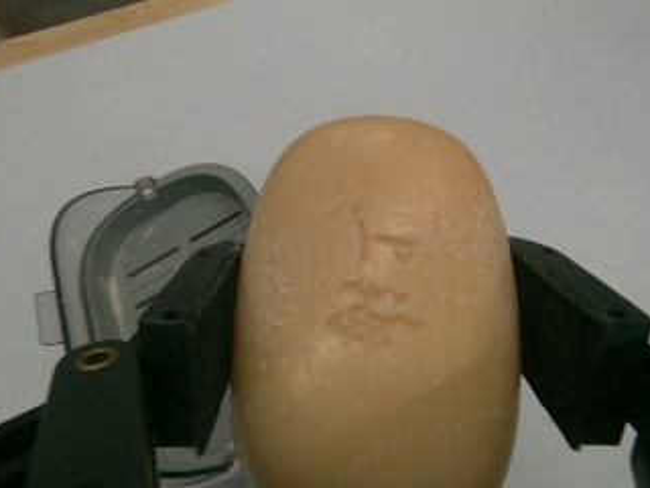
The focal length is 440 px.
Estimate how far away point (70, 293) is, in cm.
17.4
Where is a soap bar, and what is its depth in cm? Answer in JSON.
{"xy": [374, 375], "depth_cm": 6.9}
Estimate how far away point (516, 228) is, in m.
0.240
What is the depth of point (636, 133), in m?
0.276
